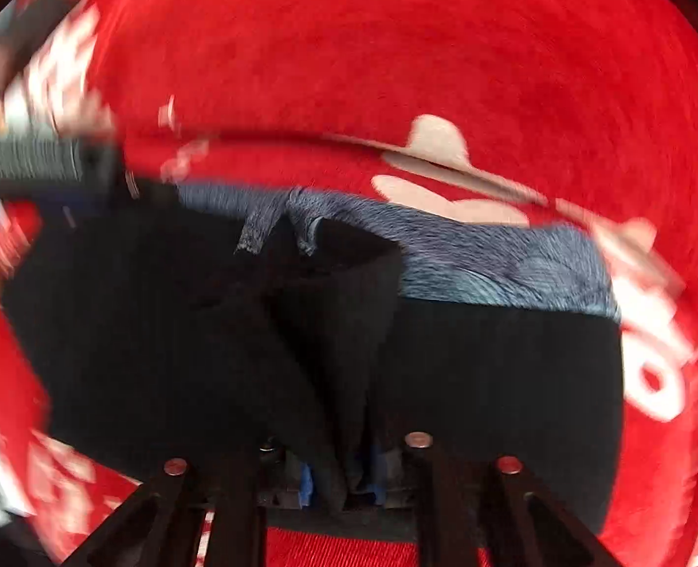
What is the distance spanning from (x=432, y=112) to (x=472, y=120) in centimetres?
2.7

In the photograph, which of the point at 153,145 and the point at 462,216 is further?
the point at 153,145

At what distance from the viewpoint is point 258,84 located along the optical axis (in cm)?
19.2

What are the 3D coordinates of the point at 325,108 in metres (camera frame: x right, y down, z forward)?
(-0.016, -0.131, 0.198)

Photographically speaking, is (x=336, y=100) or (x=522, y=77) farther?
(x=336, y=100)

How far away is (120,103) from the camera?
0.816 feet

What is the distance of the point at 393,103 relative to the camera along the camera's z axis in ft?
0.589

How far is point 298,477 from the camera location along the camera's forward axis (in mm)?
72

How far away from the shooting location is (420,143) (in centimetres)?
19.9

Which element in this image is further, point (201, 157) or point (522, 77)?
point (201, 157)

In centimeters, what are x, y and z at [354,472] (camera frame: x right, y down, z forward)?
(0.2, 6.1, 8.5)

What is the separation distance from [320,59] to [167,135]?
8.25 inches

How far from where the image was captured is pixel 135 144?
0.905 feet

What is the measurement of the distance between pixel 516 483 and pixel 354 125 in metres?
0.228

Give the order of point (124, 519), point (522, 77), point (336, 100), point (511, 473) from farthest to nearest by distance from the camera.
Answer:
point (336, 100), point (522, 77), point (511, 473), point (124, 519)

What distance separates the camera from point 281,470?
2.92 inches

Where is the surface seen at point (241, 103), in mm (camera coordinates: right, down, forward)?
(-88, -153, 210)

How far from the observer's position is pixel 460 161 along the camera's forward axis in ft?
0.656

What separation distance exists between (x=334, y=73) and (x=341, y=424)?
20.8cm

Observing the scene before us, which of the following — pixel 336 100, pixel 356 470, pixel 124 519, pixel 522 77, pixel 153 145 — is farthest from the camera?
pixel 153 145

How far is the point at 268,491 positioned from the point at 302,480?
10mm

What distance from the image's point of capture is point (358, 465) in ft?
0.282

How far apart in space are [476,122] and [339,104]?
0.096 m
